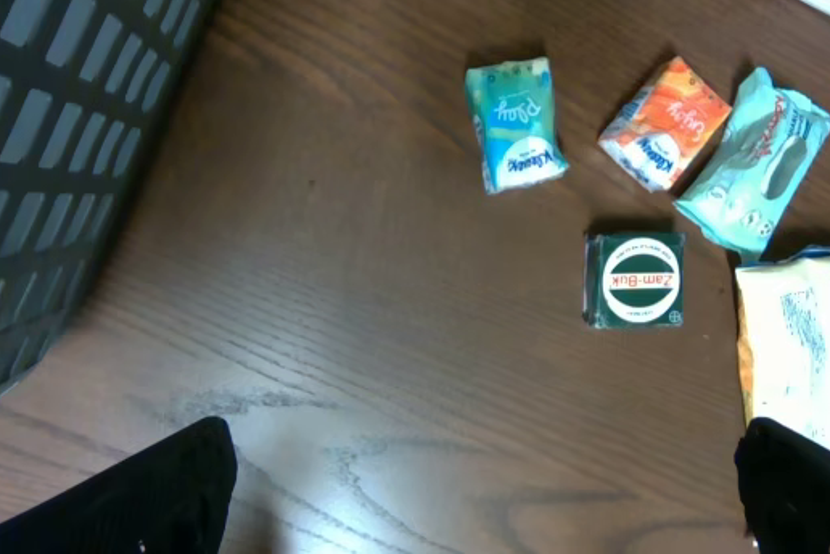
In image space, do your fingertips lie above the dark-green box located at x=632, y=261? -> No
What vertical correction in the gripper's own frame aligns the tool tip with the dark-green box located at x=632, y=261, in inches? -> Down 3.0in
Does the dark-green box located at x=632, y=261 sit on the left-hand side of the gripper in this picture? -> No
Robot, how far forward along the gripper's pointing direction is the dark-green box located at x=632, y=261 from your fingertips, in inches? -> 9.3in
